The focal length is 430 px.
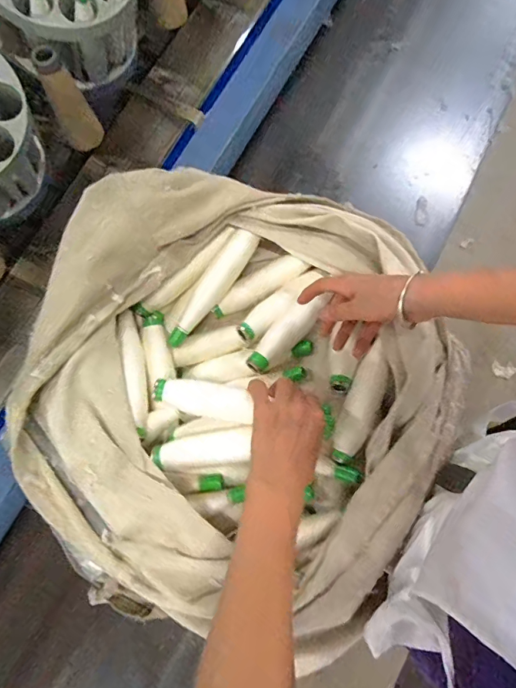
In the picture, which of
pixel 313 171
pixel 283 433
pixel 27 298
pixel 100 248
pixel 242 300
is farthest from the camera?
pixel 313 171

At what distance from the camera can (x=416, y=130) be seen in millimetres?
1349

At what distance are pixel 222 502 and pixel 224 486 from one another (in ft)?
0.062

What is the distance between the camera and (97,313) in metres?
0.477

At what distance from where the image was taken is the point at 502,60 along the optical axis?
139.9 cm

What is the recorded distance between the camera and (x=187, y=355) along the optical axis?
574 millimetres

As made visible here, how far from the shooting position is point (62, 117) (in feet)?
2.305

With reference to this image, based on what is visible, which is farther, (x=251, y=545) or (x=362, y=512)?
(x=362, y=512)

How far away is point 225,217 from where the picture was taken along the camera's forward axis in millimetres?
516

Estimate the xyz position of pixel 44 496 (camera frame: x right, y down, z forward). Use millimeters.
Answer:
(-225, 161, 450)

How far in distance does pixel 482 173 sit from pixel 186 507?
54.43 inches

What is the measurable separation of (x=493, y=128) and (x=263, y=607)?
5.139 feet

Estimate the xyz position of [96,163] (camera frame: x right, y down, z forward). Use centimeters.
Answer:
(-42.2, -47.2, 112.4)

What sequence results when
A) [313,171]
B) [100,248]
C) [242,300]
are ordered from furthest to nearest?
[313,171]
[242,300]
[100,248]

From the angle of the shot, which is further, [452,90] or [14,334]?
[452,90]

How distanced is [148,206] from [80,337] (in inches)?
6.38

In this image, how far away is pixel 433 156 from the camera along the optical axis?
52.32 inches

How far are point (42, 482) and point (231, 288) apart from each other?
31.2cm

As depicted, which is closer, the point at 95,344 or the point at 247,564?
the point at 247,564

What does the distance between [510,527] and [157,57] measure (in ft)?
4.275

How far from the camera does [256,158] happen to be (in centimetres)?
130.4

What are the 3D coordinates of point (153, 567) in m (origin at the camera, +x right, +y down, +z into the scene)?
(-0.102, 0.219, 0.416)

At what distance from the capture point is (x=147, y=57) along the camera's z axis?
1.124 metres
